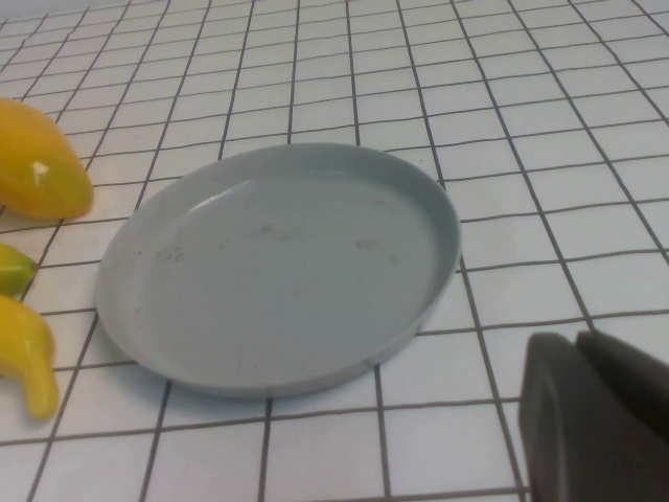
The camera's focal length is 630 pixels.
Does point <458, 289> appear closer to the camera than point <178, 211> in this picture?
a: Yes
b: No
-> a
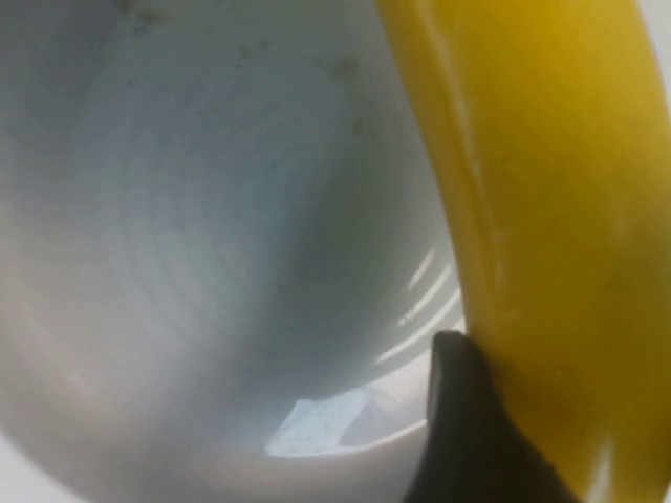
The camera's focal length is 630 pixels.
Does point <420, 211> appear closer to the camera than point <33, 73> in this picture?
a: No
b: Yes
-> a
